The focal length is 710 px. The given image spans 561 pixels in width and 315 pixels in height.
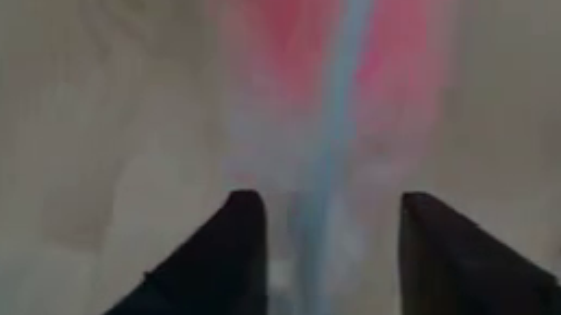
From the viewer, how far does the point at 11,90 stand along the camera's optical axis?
0.201 meters

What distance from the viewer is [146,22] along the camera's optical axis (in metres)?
0.210

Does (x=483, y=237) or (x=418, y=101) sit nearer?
(x=483, y=237)

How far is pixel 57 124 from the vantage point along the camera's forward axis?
201 mm

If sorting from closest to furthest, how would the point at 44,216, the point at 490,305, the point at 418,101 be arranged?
the point at 490,305
the point at 44,216
the point at 418,101

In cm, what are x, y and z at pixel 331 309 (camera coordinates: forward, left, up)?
(20.4, -1.4, -4.3)

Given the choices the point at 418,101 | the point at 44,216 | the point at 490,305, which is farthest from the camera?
the point at 418,101

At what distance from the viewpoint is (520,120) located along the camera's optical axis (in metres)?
0.223

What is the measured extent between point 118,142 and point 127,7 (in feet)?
0.136

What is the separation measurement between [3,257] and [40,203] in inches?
0.68

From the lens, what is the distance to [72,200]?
0.198 meters

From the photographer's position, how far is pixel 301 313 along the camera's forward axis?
7.97 inches

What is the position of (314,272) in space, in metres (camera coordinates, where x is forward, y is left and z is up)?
(0.205, -0.009, -0.032)

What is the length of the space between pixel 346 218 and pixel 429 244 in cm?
12.3

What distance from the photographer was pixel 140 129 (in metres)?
0.204

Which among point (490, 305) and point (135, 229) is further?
point (135, 229)

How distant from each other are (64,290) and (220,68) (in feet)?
0.252

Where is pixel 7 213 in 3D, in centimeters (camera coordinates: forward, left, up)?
(19.5, 7.6, -1.6)

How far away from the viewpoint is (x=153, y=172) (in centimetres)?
20.3

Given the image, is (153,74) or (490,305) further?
(153,74)

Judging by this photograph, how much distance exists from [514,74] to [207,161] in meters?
0.101

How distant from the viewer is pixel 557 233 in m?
0.218

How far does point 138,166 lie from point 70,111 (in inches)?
0.99
